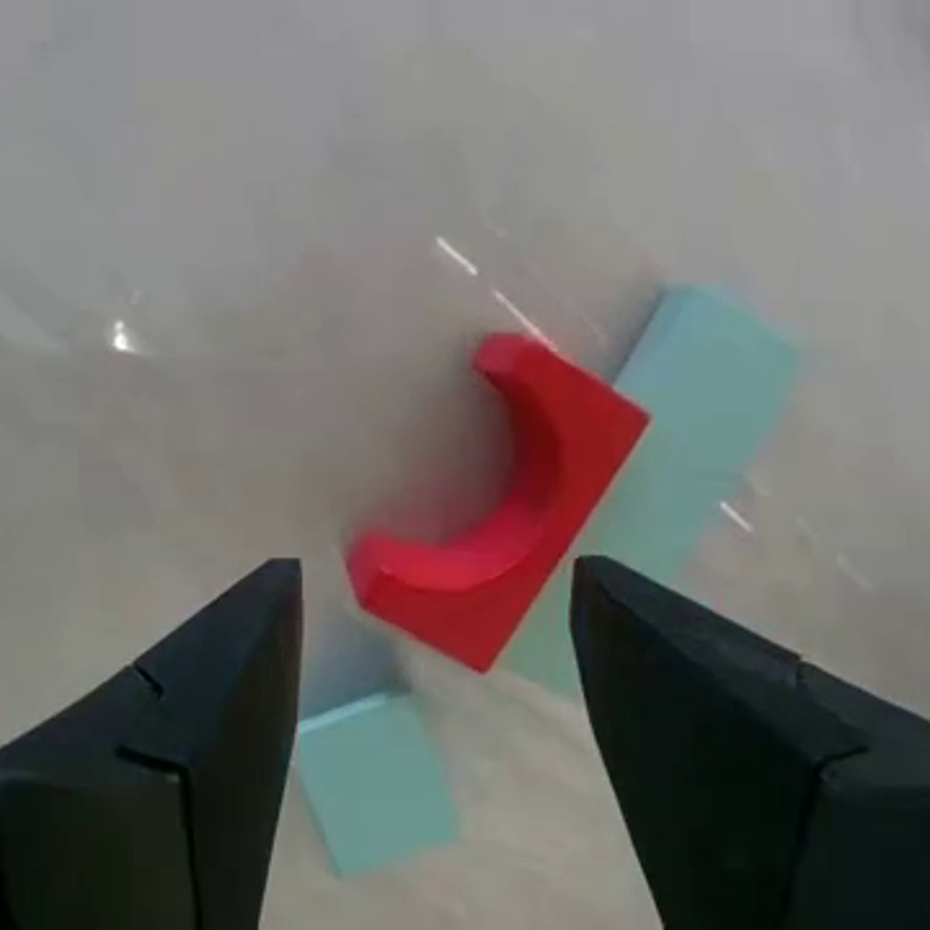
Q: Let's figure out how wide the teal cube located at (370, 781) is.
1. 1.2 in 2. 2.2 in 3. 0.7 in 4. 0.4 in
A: 1. 1.2 in
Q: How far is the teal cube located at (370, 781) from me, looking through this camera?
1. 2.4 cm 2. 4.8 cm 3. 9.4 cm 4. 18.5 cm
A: 4. 18.5 cm
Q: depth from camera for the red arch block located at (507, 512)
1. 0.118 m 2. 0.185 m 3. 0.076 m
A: 2. 0.185 m
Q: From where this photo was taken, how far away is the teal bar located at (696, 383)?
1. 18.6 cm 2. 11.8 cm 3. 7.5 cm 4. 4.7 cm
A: 1. 18.6 cm
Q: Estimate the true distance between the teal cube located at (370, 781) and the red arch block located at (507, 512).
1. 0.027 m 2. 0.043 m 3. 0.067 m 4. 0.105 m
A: 3. 0.067 m
